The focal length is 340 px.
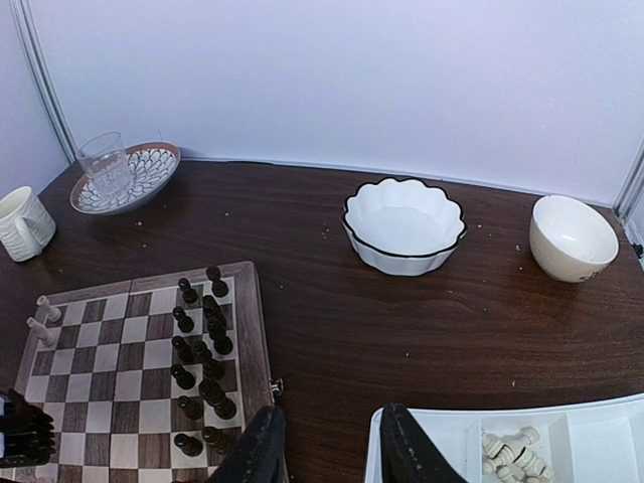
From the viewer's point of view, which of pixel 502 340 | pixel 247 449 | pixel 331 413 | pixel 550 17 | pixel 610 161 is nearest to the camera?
pixel 247 449

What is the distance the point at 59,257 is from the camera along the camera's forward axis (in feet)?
1.336

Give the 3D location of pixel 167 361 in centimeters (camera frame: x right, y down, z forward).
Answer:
(-14.2, 11.0, 26.9)

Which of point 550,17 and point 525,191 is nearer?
point 550,17

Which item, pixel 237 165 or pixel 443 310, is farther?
pixel 237 165

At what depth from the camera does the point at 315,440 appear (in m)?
0.243

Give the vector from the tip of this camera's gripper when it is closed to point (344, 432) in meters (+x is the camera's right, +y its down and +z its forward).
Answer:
(0.013, 0.102, 0.155)

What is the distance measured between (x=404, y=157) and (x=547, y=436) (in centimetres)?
43.4

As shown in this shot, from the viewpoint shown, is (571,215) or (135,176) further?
(135,176)

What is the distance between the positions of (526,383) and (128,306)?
1.322 ft

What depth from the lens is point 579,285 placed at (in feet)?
1.108

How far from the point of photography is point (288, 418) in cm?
25.7

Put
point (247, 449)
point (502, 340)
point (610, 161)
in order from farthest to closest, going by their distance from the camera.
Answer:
point (610, 161) → point (502, 340) → point (247, 449)

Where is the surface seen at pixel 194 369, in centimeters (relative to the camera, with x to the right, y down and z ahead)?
(-11.4, 11.3, 26.5)

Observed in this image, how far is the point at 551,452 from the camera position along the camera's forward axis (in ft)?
0.658

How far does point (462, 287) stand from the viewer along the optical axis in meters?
0.350

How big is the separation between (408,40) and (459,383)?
419 millimetres

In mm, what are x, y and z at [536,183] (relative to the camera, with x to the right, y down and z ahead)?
(351, -92, 492)

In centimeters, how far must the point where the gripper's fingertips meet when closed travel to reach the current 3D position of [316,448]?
18.5

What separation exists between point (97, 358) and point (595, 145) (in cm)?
72.2

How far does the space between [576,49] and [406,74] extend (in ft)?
0.848

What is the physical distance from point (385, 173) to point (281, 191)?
0.165 m

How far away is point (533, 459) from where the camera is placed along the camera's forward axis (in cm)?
19.5

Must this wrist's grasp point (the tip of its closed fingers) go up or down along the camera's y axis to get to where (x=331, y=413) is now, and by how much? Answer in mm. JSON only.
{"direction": "down", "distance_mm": 90}

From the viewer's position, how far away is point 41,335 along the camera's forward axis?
261 mm

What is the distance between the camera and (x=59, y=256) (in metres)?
0.409

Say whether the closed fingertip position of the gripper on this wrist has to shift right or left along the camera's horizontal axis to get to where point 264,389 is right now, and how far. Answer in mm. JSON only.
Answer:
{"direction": "left", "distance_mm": 52}
